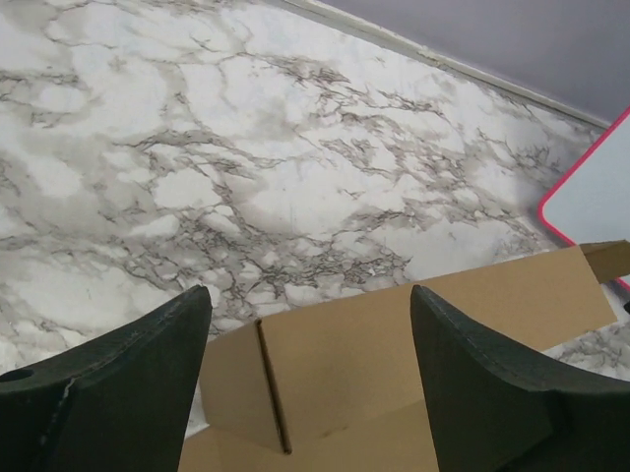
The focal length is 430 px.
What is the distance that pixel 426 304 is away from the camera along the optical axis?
12.6cm

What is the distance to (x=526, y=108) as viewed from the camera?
0.654m

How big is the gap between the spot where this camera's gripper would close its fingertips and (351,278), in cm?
29.1

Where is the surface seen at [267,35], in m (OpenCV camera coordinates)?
(-0.053, -0.224, 0.480)

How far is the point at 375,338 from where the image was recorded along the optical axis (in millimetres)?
217

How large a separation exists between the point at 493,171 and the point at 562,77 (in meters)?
0.234

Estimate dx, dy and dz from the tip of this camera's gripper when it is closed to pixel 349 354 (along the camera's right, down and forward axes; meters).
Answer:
(0.019, 0.038, 0.060)

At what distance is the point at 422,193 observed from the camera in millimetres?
510

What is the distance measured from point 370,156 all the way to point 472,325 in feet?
1.329

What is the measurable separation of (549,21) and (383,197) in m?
0.351

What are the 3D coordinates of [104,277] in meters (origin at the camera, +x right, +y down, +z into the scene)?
(-0.166, 0.033, 0.342)

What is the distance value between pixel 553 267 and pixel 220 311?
265 millimetres

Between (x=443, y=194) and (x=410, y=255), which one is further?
(x=443, y=194)

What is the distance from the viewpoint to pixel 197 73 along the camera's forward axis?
0.429m

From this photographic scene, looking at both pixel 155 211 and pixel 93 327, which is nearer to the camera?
pixel 93 327

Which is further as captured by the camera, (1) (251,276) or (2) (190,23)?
(2) (190,23)

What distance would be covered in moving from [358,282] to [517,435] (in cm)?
37.1

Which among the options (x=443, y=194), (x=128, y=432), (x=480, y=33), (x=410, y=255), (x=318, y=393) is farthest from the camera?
(x=480, y=33)

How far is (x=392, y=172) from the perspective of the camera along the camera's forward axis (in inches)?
19.64

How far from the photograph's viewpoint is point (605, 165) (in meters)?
0.527

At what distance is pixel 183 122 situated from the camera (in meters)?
0.408

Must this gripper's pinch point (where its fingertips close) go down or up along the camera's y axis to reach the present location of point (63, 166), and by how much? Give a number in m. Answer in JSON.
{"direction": "up", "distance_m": 0.077}

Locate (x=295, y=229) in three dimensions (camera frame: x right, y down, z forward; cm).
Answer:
(-1.9, -0.6, 42.5)

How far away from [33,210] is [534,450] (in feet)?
1.226

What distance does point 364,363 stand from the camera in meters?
0.210

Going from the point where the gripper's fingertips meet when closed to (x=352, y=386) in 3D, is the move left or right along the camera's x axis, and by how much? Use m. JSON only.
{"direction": "right", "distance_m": 0.020}

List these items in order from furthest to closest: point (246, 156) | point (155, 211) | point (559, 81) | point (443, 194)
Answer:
point (559, 81)
point (443, 194)
point (246, 156)
point (155, 211)
